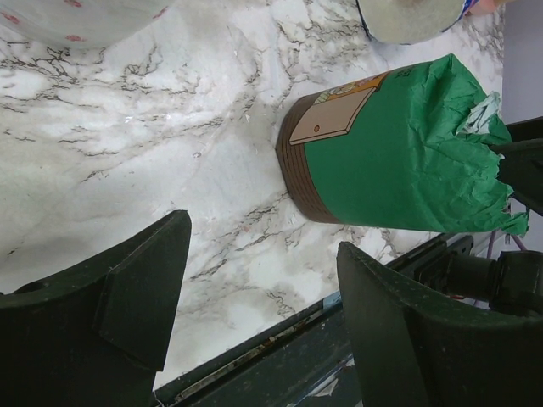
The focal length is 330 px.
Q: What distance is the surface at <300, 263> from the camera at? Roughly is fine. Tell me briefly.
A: Somewhere near 30 centimetres.
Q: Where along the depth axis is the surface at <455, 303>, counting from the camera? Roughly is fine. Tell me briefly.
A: 8 centimetres, roughly.
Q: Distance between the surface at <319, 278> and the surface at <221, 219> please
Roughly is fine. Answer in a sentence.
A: It's about 13 centimetres.
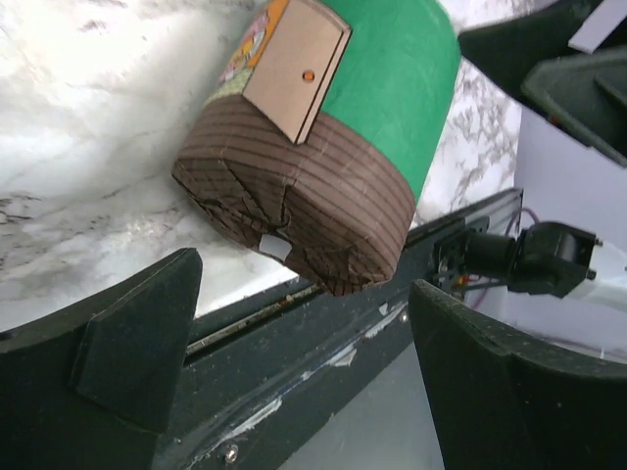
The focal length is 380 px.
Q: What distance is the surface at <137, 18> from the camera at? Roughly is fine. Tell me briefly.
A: Somewhere near 17 centimetres.
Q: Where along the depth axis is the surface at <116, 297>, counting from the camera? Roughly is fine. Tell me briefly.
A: 10 centimetres, roughly.
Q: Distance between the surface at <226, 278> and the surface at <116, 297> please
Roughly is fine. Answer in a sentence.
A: It's about 13 centimetres.
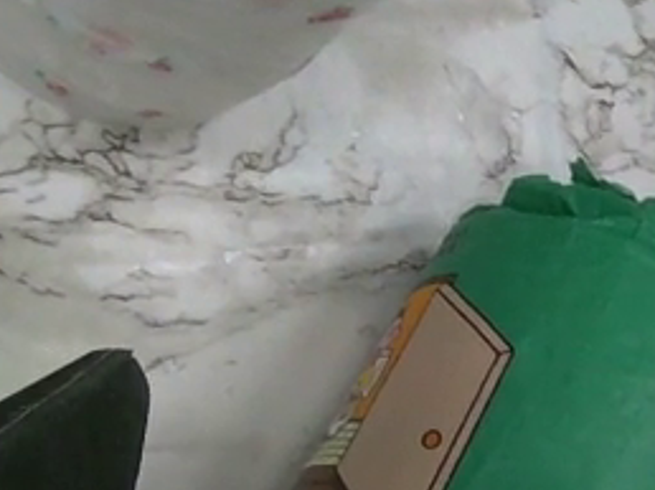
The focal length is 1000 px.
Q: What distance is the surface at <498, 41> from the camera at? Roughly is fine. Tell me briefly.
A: Somewhere near 35 centimetres.
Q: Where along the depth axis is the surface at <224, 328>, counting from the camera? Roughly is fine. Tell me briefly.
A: 29 centimetres, roughly.
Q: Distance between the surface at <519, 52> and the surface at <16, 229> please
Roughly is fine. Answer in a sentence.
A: It's about 18 centimetres.
